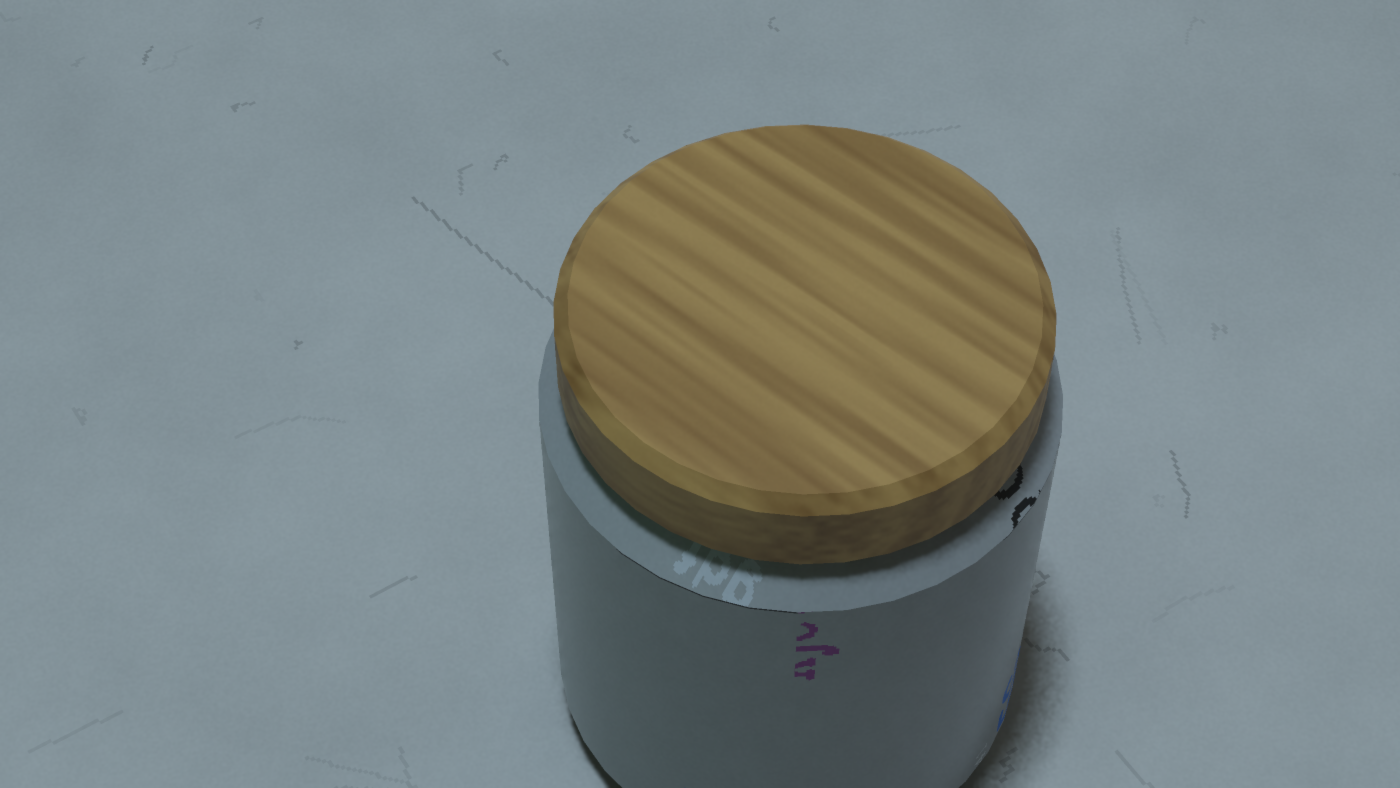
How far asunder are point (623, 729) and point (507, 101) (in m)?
0.158

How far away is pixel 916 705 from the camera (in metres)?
0.357

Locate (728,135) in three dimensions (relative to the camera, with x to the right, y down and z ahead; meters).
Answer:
(0.004, -0.036, 0.354)

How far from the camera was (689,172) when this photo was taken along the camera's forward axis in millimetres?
350

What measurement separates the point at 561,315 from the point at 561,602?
57 mm

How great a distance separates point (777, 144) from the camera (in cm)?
35.3

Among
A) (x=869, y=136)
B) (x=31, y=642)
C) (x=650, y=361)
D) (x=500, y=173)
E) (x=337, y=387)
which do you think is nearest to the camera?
(x=650, y=361)

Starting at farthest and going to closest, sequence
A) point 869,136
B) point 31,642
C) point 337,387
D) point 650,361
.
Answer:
point 337,387 → point 31,642 → point 869,136 → point 650,361

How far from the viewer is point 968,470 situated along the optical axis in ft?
1.055

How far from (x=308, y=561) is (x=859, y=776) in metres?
0.109

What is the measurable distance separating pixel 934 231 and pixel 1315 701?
118 mm

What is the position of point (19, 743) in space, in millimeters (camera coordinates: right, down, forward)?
(-109, 56, 403)

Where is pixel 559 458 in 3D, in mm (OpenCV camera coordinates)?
(-19, 9, 344)

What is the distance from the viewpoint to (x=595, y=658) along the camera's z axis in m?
0.368

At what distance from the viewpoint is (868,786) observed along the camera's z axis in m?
0.372

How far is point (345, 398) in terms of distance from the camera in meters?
0.445

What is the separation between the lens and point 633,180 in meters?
0.349

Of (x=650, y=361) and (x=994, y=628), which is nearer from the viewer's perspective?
(x=650, y=361)

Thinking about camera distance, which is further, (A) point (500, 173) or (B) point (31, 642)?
(A) point (500, 173)

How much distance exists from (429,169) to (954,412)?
0.181 m

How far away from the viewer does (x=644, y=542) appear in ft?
1.097

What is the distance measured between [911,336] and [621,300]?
0.039m
